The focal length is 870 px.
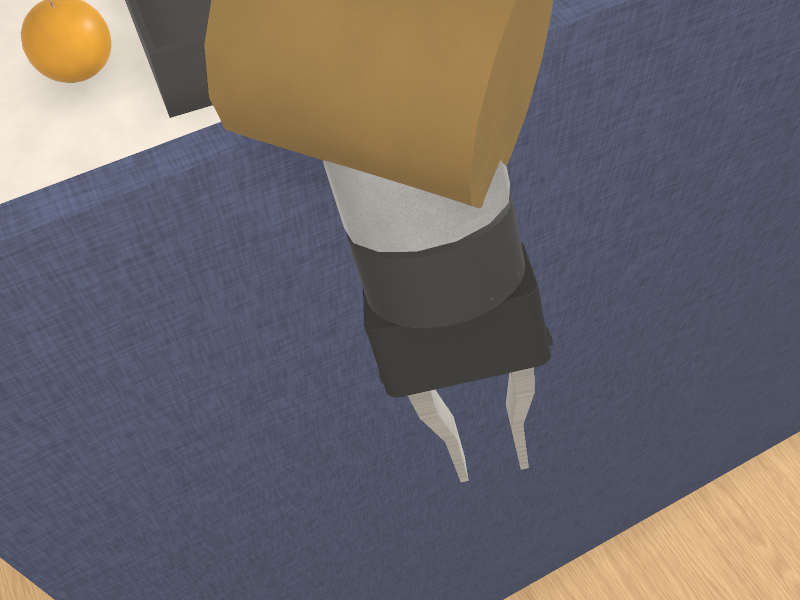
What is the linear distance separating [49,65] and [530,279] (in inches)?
23.75

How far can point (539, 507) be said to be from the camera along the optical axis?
3.562ft

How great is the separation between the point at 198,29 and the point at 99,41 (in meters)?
0.111

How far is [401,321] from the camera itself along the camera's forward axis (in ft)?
1.240

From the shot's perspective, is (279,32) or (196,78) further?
(196,78)

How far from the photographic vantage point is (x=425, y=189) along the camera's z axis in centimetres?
33.0

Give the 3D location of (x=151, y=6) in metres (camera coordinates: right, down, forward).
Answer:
(-0.260, -0.307, 0.911)

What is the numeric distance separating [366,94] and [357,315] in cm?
24.4

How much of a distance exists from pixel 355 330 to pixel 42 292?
0.206 metres

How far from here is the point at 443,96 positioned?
293 mm

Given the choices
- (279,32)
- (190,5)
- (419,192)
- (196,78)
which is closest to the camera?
(279,32)

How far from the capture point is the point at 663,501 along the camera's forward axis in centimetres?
144.5

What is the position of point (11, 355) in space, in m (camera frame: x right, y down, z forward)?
(-0.182, 0.026, 0.409)

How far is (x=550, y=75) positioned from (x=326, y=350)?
0.707 feet

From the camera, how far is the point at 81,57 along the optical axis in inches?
31.81

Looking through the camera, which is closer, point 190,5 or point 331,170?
point 331,170

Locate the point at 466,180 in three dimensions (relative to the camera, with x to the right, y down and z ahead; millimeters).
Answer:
(24, -43, 311)

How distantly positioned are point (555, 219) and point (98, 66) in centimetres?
50.1

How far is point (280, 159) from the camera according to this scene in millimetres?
397

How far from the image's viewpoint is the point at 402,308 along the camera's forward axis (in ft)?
1.222

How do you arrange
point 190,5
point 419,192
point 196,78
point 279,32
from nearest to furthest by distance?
1. point 279,32
2. point 419,192
3. point 196,78
4. point 190,5

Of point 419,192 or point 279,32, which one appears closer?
point 279,32

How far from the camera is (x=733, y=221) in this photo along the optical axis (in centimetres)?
70.4
